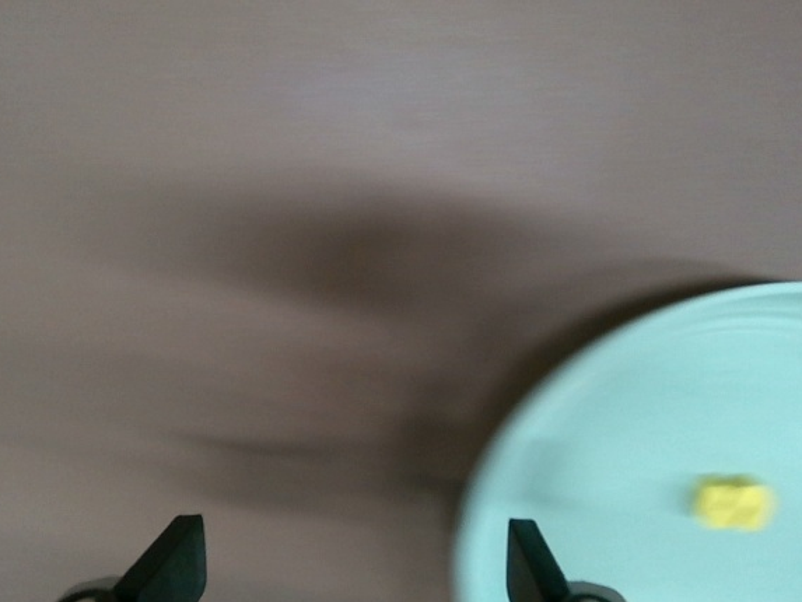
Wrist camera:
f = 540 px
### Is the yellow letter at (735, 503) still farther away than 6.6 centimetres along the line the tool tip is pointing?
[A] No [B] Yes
A

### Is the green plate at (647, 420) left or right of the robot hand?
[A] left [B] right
B

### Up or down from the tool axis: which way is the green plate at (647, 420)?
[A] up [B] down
A

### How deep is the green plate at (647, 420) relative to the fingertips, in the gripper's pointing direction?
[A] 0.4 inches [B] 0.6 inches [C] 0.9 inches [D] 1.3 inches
D

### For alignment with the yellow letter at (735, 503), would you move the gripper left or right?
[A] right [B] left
A

